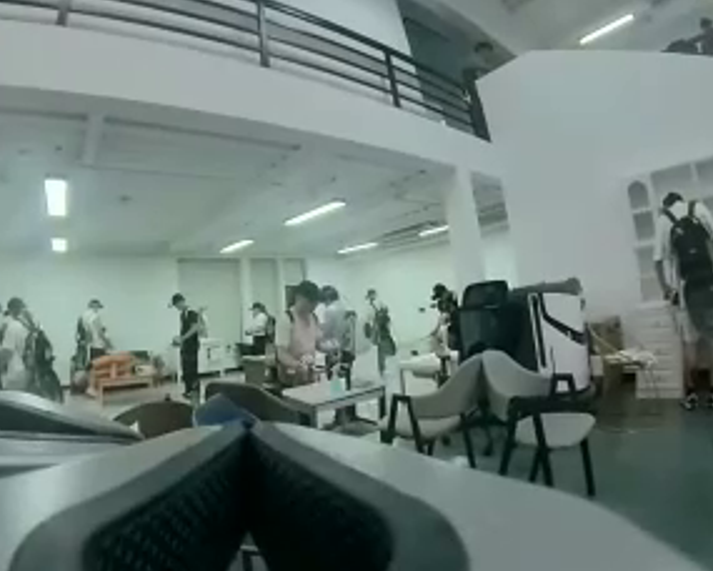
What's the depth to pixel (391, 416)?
80.0 in
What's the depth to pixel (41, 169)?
106.5 in
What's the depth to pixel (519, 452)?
104.7 in
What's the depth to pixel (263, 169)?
151.5 in
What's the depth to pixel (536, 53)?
163.7 in
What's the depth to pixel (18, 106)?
65.6 in
